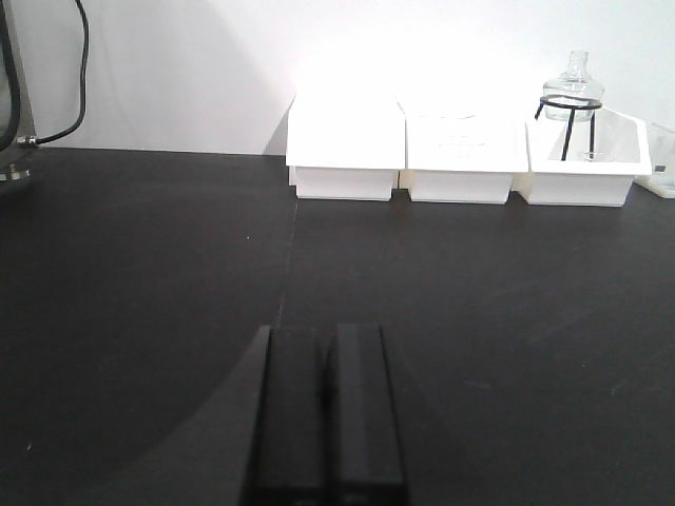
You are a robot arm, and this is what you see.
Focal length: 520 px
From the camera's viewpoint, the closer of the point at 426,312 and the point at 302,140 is the point at 426,312.
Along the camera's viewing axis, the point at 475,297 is 48.3 cm out.
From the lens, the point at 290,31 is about 81.6 cm away.
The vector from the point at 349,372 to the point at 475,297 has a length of 41.4 cm.
